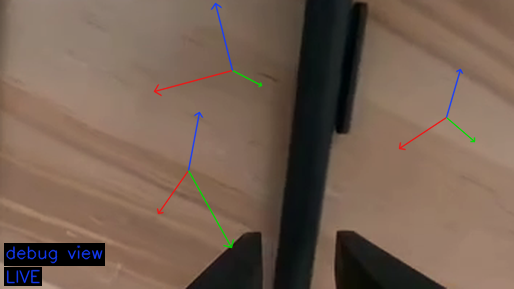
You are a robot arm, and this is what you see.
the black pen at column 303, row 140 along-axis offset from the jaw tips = 1 cm.
